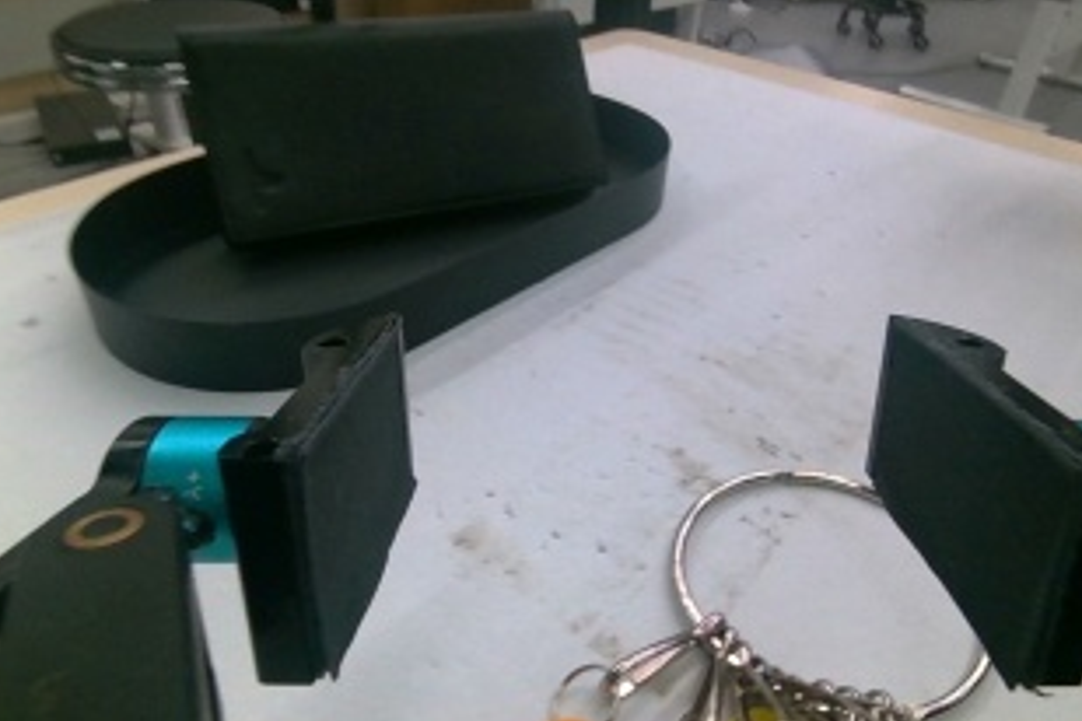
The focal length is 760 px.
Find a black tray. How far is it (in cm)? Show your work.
Pixel: (355, 278)
Opposite edges: (84, 296), (652, 212)
Size in pixels = √((652 - 84)² + (296 - 212)²) = 574 px
Actual size ≈ 24.4 cm
Distance from the camera = focal length · actual size / size in pixels = 760 · 24.4 / 574 = 32.3 cm
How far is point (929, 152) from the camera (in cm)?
49.0
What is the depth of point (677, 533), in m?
0.222
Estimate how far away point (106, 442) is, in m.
0.244
